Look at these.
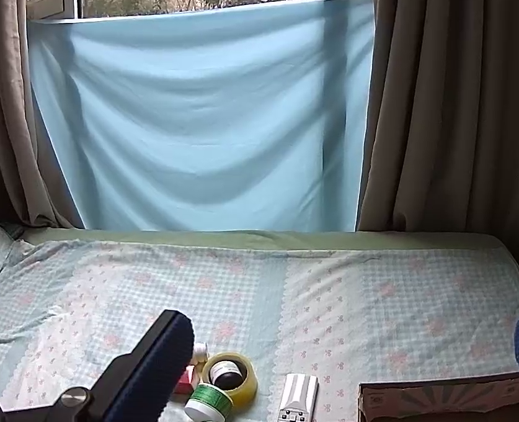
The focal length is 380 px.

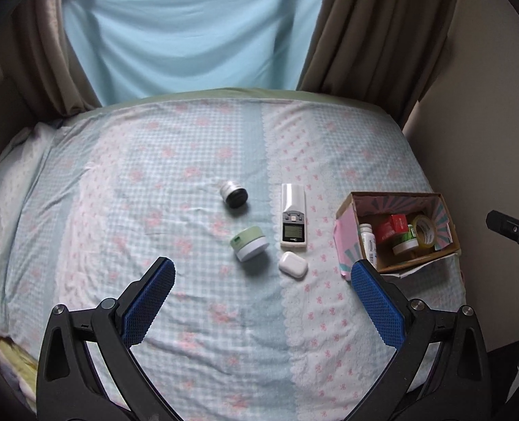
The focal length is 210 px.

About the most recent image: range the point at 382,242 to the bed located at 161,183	58.8 cm
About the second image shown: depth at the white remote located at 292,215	48.9 cm
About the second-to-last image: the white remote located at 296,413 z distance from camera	54.7 cm
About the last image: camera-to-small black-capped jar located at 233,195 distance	47.3 cm
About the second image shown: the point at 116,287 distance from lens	39.0 cm
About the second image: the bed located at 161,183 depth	52.6 cm
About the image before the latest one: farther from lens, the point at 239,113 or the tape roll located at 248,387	the point at 239,113
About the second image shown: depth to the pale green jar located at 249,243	40.4 cm
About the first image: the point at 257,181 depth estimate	119.5 cm
